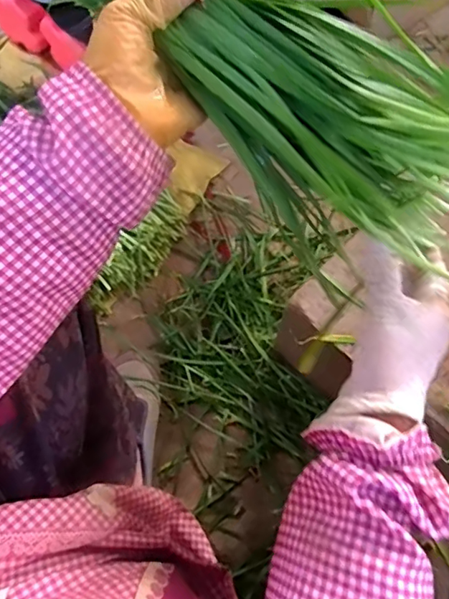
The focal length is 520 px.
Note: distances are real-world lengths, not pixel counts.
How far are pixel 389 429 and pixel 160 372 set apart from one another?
1.569ft

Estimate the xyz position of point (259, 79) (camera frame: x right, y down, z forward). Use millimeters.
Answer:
(20, -129, 300)

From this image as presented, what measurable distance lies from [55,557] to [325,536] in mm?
193

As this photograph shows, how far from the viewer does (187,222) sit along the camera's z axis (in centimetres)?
82.2

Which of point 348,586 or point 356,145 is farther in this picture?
point 356,145

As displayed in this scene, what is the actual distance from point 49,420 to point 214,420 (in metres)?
0.368

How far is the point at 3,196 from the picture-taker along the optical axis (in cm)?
27.8

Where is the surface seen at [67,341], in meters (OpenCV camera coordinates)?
(-0.116, 0.031, 0.383)

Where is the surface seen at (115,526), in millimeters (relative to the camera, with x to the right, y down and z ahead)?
(-81, 166, 385)

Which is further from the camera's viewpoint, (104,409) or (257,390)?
(257,390)

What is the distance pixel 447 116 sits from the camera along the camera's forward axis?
0.939 ft

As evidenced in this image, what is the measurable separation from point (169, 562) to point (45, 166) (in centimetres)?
29.7

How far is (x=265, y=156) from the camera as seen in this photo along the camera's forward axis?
346mm

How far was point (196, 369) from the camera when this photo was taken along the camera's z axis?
29.19 inches

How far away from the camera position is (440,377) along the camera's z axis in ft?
1.744

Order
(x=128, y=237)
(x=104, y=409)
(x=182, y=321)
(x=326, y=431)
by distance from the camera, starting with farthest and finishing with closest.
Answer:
1. (x=182, y=321)
2. (x=128, y=237)
3. (x=104, y=409)
4. (x=326, y=431)

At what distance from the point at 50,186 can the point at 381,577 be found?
27.5 cm

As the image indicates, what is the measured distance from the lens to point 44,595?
33.1 centimetres

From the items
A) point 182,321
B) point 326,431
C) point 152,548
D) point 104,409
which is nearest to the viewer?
point 326,431

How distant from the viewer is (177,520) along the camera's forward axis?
1.524 ft

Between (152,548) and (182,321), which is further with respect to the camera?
(182,321)

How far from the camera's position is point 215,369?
2.432 ft

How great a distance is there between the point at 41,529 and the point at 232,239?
542 mm
